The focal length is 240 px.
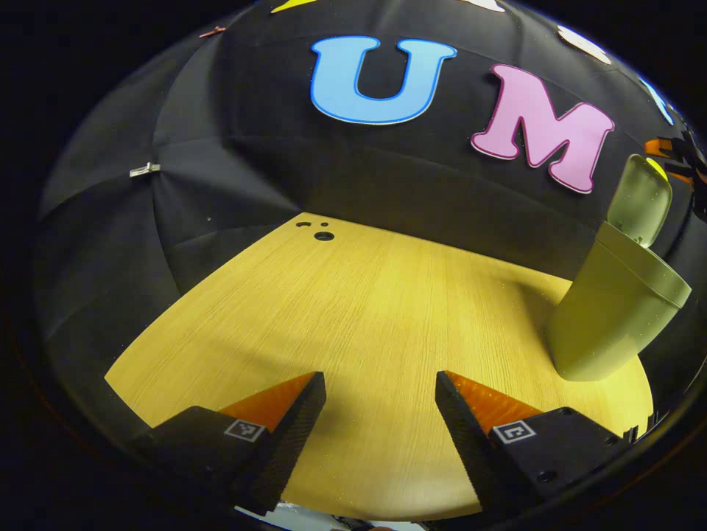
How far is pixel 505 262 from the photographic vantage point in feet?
2.06

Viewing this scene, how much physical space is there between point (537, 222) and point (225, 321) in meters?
0.73

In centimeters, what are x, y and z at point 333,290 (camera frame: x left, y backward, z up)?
(3.8, -43.1, -5.1)

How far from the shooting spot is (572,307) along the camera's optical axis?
0.912ft

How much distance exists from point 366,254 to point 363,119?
375 millimetres

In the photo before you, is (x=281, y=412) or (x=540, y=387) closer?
(x=281, y=412)

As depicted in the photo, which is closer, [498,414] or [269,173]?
[498,414]

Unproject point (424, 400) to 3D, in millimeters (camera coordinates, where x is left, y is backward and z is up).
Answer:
(-85, -241, -191)

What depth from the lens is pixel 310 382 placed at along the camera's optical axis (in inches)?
5.05

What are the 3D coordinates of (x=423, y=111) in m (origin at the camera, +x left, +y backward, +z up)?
(-0.145, -0.405, 0.393)

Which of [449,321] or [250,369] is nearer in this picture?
[250,369]

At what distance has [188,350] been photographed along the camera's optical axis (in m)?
0.26

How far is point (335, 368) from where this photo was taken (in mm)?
281

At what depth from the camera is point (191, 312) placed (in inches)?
12.76

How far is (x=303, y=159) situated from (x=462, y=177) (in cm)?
41.2

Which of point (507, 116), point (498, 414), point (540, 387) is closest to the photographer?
point (498, 414)

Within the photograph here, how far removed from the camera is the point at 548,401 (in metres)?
0.20

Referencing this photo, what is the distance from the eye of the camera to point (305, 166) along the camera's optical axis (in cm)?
58.9

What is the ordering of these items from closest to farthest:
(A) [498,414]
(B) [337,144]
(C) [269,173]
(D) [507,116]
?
(A) [498,414]
(D) [507,116]
(B) [337,144]
(C) [269,173]

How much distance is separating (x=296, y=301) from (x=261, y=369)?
157mm

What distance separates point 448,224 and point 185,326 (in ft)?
2.10

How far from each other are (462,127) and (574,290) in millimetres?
450

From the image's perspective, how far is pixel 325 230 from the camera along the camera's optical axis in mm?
667
